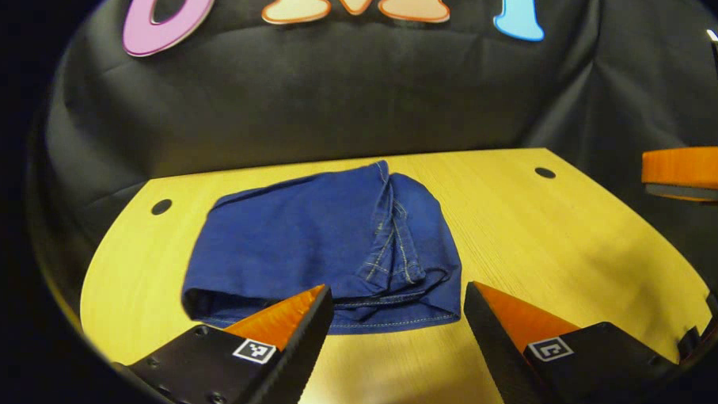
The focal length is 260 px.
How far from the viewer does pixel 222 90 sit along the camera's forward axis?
1.312 ft

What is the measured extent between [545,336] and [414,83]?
1.561 feet

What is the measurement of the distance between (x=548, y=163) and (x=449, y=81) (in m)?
0.35

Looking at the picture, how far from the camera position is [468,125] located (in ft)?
1.62

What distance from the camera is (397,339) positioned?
21.0 centimetres

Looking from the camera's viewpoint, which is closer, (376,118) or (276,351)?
(276,351)

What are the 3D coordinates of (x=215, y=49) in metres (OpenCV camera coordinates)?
(-0.287, -0.308, 0.335)

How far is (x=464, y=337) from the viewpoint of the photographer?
20.0 cm

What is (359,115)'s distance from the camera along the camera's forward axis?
0.47 metres

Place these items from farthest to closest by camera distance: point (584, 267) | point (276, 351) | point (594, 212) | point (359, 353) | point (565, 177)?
point (565, 177), point (594, 212), point (584, 267), point (359, 353), point (276, 351)

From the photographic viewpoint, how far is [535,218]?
341mm

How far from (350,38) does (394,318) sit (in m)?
0.47

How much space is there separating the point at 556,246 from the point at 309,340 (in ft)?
1.18

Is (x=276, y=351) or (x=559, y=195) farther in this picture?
(x=559, y=195)

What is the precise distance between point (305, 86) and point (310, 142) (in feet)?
0.44

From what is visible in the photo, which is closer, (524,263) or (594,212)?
(524,263)

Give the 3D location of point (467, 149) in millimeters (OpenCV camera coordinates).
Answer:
(253, -140, 544)

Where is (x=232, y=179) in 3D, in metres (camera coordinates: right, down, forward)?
(-0.283, -0.051, 0.510)

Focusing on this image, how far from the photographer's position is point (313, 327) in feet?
0.35

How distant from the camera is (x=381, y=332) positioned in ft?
0.72

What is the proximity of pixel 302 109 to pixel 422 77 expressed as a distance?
24.0cm

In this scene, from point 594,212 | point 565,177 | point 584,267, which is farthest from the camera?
point 565,177

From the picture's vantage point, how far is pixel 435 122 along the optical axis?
0.48m
